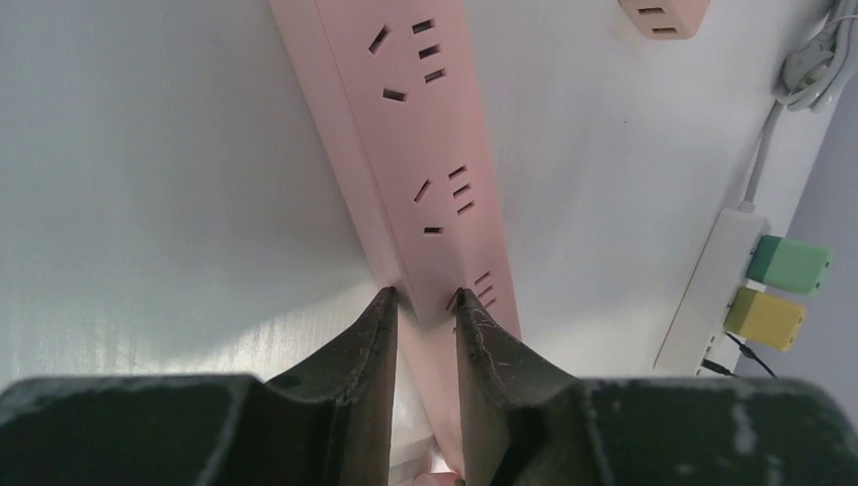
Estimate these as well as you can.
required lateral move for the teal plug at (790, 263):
right
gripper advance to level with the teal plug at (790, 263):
0.131m
